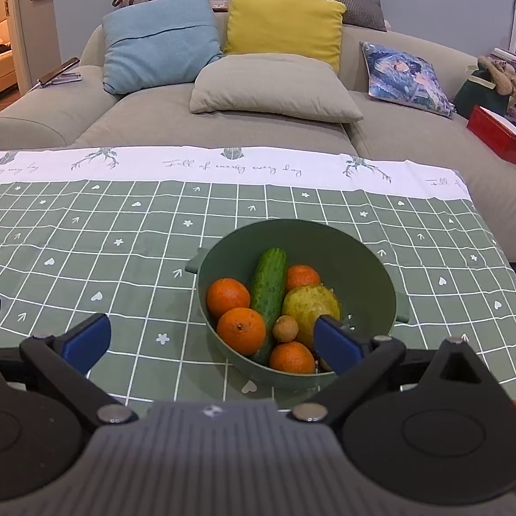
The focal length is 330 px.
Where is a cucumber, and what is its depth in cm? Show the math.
Pixel: (271, 272)
Edge pixels: (250, 303), (281, 308)
Apparent size = sqrt((281 - 250)^2 + (308 - 303)^2) = 31 px
True size ≈ 3.2 cm
Depth = focal length * true size / apparent size = 330 * 3.2 / 31 = 34.1 cm
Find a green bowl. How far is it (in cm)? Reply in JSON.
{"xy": [347, 266], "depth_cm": 36.5}
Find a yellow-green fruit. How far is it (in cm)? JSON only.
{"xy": [305, 302], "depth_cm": 31.5}
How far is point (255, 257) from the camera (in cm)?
38.6
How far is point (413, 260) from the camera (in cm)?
43.4
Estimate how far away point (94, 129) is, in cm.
83.4
